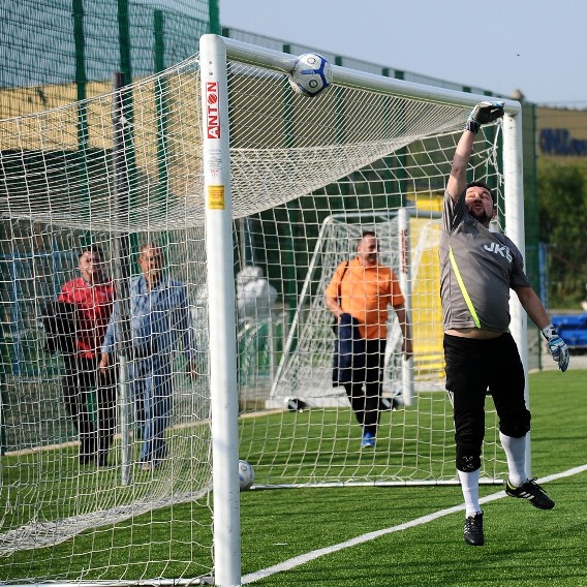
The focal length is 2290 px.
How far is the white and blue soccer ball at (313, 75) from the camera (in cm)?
1295.3
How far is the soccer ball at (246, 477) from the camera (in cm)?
1773.4
